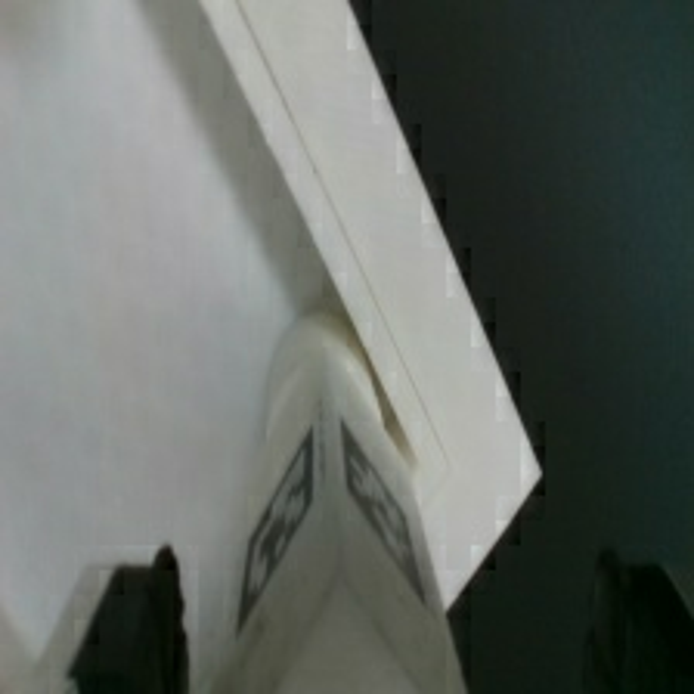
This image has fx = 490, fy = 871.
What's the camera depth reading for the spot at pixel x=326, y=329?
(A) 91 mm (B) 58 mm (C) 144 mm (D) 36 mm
C

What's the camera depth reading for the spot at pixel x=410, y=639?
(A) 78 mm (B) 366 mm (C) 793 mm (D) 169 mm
A

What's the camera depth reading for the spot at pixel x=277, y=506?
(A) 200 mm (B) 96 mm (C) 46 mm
B

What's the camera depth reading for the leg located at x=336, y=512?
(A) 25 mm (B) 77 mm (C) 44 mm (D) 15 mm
B

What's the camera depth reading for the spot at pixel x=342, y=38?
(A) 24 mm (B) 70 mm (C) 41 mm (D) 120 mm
D

